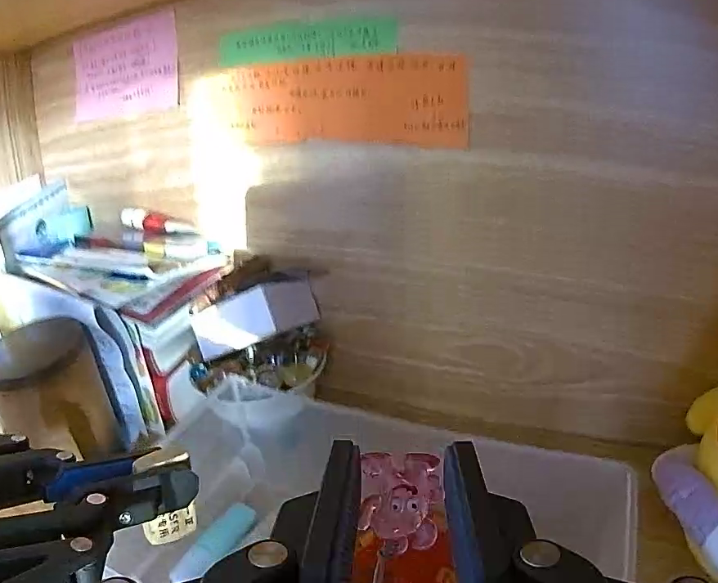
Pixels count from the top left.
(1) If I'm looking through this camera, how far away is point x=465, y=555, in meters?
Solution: Maybe 0.073 meters.
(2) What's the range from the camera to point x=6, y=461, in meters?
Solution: Roughly 0.154 meters from the viewpoint.
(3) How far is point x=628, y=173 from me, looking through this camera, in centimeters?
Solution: About 27.9 centimeters.
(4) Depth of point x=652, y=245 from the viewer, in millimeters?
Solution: Close to 288 millimeters.
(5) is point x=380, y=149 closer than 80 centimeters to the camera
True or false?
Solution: true
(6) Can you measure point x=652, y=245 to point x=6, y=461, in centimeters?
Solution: Around 36.8 centimeters, point to point.
